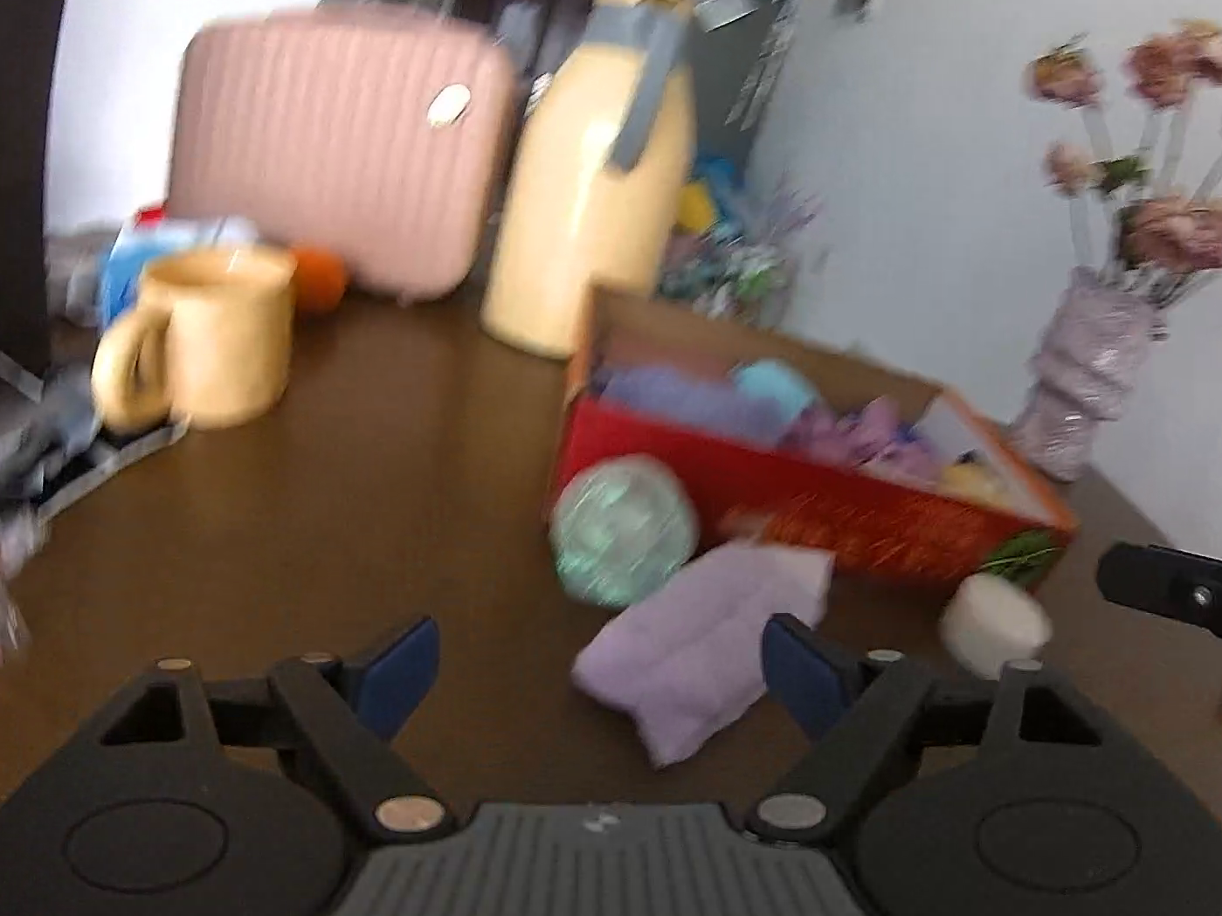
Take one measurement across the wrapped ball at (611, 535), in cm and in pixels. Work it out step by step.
Physical size ≈ 6.3 cm
Endpoints: (555, 564), (688, 497)
Size in the image = √((688 − 555)² + (564 − 497)²) = 149 px
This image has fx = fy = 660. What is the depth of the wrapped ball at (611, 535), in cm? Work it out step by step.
Depth = focal length × physical size / size in the image = 660 × 6.3 / 149 = 27.9 cm
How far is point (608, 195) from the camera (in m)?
0.459
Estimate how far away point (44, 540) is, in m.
0.210
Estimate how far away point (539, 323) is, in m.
0.509
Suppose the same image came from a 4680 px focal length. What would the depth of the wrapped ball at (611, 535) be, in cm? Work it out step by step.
Depth = focal length × physical size / size in the image = 4680 × 6.3 / 149 = 197.9 cm
